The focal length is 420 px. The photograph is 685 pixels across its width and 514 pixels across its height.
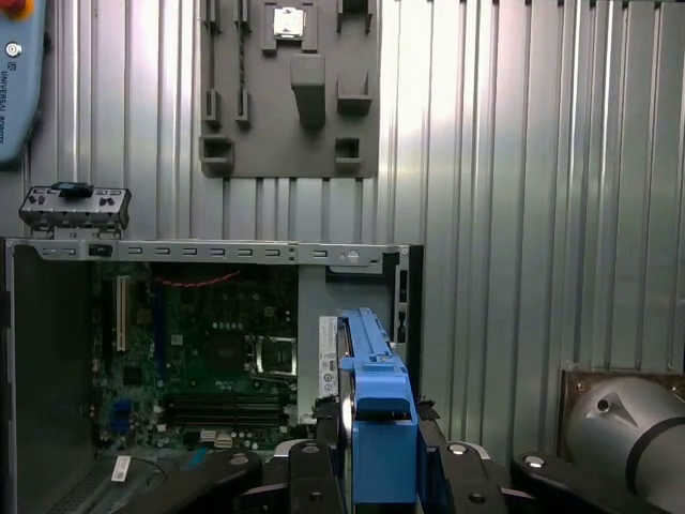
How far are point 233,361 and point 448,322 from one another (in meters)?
0.261

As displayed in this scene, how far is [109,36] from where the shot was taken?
49.1 cm

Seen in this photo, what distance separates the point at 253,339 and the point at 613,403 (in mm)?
421

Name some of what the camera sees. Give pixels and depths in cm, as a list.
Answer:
- disk (369, 387): 13.7 cm

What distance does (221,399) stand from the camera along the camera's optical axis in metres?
0.494

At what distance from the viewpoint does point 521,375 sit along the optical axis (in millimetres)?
520

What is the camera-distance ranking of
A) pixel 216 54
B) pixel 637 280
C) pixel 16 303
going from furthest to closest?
pixel 637 280 → pixel 216 54 → pixel 16 303

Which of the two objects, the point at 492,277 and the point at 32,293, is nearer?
the point at 32,293

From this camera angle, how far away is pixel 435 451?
0.385 feet

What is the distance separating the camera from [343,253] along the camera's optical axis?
339 mm

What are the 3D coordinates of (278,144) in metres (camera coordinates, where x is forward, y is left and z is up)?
(0.496, 0.074, 0.139)

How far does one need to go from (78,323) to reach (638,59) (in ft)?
2.379

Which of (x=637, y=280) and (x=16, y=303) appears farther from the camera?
(x=637, y=280)

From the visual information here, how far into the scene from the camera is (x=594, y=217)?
1.687 feet

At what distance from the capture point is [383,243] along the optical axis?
0.508 meters

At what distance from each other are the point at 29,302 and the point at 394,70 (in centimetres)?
44.9

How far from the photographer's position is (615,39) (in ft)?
1.664

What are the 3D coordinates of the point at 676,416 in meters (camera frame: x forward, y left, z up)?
(0.436, -0.349, -0.160)
